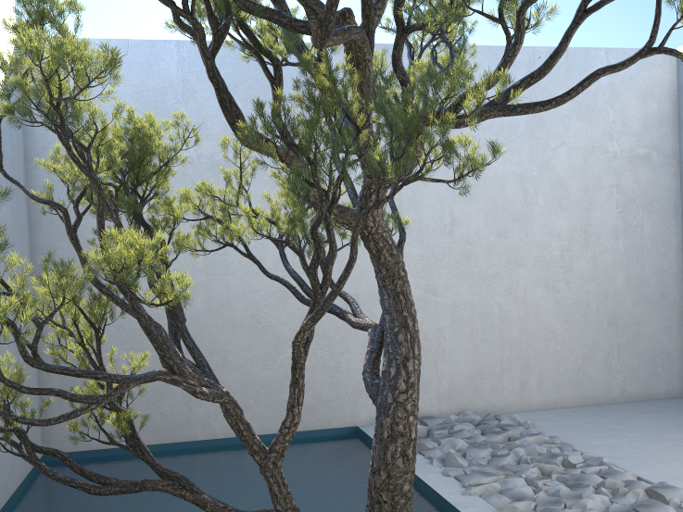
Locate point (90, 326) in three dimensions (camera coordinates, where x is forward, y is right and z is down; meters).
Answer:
(2.96, -0.90, 0.25)

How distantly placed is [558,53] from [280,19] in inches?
30.9

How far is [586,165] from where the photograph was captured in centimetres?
629

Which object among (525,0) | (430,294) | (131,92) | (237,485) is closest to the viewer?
(525,0)

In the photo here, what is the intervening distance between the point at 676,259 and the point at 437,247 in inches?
78.3

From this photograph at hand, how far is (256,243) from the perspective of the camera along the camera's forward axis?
5785mm

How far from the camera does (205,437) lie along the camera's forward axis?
5.68 metres

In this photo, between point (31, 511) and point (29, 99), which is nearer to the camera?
point (29, 99)

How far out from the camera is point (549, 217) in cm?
622

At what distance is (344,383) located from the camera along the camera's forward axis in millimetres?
5877

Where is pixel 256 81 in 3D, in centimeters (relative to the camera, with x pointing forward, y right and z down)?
(582, -59, -121)

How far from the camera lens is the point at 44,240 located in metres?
5.52

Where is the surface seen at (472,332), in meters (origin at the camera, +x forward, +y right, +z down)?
(6.08, 0.98, 0.57)

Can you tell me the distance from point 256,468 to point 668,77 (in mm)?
4367

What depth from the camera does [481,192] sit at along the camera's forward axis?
6.12 m

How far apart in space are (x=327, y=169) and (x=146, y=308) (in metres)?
3.54

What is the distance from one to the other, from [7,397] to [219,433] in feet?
10.2

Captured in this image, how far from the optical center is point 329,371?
5.86 metres

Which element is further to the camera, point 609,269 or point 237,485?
point 609,269

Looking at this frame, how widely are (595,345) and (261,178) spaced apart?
2851mm

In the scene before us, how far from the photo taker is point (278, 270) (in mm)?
5810

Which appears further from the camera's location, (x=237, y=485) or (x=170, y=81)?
(x=170, y=81)

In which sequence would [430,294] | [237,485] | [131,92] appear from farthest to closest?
1. [430,294]
2. [131,92]
3. [237,485]
